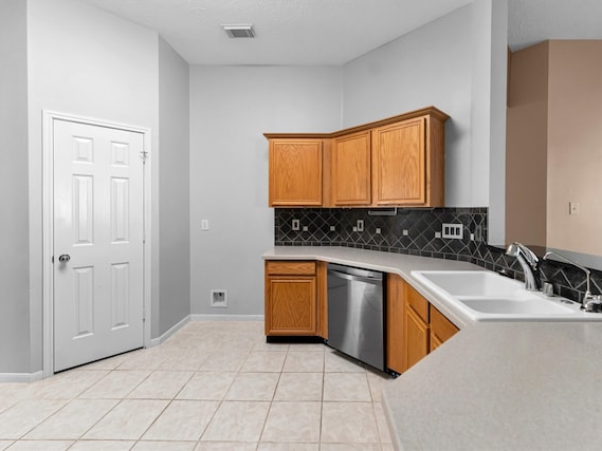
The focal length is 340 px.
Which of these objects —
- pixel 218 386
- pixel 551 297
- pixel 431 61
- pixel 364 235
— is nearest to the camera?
pixel 551 297

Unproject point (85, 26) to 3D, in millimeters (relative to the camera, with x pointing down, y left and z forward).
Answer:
(-1635, 1774, 2807)

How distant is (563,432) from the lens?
517mm

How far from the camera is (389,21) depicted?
3.00 m

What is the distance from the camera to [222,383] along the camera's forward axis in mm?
2481

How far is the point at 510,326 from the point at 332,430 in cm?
127

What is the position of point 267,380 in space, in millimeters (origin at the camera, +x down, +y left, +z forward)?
(1160, 252, 2520)

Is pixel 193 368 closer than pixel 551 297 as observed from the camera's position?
No

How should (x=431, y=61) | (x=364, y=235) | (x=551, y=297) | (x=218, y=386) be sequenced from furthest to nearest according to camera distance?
(x=364, y=235) > (x=431, y=61) > (x=218, y=386) > (x=551, y=297)

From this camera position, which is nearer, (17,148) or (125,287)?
(17,148)

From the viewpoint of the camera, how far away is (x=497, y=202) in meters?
2.41

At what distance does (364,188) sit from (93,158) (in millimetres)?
2369

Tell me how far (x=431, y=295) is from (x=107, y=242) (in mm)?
2665

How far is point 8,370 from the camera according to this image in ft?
8.33

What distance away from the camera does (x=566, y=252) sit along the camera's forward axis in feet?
4.86

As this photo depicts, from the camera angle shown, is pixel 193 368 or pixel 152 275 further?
pixel 152 275

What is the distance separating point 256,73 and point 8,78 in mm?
2260

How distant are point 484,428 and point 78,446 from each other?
83.6 inches

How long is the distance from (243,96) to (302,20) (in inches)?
46.9

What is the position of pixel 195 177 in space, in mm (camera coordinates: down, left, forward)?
(-555, 1233, 3960)

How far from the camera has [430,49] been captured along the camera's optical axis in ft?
9.78

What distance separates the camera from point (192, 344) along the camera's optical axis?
3267 mm

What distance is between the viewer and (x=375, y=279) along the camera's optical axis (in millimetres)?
2602
